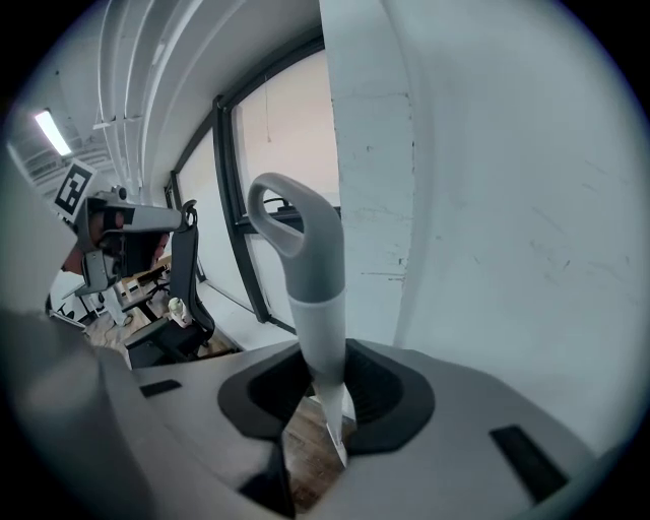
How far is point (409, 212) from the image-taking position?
0.181 meters

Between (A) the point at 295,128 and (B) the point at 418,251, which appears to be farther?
(A) the point at 295,128

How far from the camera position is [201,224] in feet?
4.573

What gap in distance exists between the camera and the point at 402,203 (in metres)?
0.181

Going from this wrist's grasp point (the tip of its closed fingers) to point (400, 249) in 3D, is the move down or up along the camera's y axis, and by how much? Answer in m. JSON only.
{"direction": "up", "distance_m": 0.073}

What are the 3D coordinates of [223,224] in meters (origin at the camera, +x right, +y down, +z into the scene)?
(-0.839, -0.314, 1.087)

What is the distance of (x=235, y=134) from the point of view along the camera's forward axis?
2.302ft

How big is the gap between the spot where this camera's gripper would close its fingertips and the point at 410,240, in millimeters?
172

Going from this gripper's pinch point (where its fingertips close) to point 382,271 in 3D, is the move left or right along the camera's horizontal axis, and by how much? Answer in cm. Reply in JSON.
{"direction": "right", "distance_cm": 9.3}

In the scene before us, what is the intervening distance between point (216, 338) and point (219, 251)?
820 mm

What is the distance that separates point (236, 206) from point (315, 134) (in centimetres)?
65.4

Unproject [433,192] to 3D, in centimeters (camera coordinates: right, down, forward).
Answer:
(15.5, -10.5, 18.7)

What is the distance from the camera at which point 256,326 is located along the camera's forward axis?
46.30 inches

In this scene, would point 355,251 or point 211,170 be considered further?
point 211,170

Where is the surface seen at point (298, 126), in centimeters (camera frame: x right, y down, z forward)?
(-12.7, -59.1, 52.4)

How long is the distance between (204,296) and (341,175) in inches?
90.23

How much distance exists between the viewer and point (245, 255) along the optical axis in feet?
3.337

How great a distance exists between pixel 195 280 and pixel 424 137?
1026 mm

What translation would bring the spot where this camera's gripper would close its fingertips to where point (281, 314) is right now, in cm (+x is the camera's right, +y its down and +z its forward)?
(-35.3, 34.7, 104.4)

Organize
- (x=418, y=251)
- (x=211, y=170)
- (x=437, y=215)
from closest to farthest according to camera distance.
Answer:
(x=437, y=215) < (x=418, y=251) < (x=211, y=170)

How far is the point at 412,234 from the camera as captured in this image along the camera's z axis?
0.632ft

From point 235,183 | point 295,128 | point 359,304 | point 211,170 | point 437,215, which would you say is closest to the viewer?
point 437,215

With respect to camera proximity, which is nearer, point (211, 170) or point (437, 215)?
point (437, 215)

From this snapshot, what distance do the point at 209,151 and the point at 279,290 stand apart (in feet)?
4.103

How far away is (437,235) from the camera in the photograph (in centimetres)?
20.7

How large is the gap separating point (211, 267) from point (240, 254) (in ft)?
3.599

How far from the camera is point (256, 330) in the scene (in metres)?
1.141
